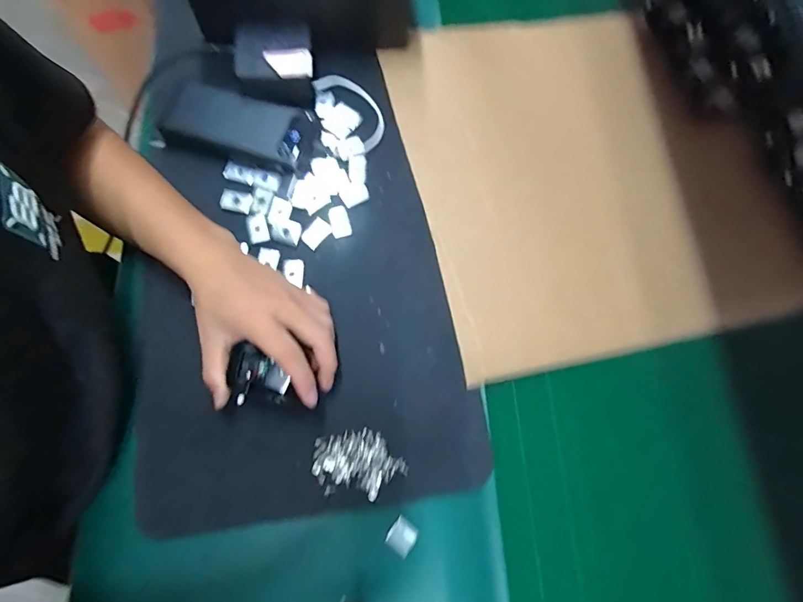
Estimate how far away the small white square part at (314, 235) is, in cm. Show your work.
Edges: (326, 222), (305, 244)
Real size ≈ 3.1 cm
Apparent size = √((326 − 305)² + (244 − 222)²) = 30 px
Focal length ≈ 420 px
Depth = focal length × real size / apparent size = 420 × 3.1 / 30 = 43.4 cm
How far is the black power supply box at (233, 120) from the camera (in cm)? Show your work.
Edges: (165, 106), (300, 142)
Real size ≈ 14.9 cm
Apparent size = √((300 − 165)² + (142 − 106)²) = 140 px
Depth = focal length × real size / apparent size = 420 × 14.9 / 140 = 44.7 cm
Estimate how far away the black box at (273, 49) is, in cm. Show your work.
Edges: (233, 54), (312, 55)
Real size ≈ 8.3 cm
Apparent size = √((312 − 233)² + (55 − 54)²) = 79 px
Depth = focal length × real size / apparent size = 420 × 8.3 / 79 = 44.1 cm
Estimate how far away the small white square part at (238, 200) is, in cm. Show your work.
Edges: (220, 198), (252, 205)
Real size ≈ 3.3 cm
Apparent size = √((252 − 220)² + (205 − 198)²) = 33 px
Depth = focal length × real size / apparent size = 420 × 3.3 / 33 = 42.0 cm
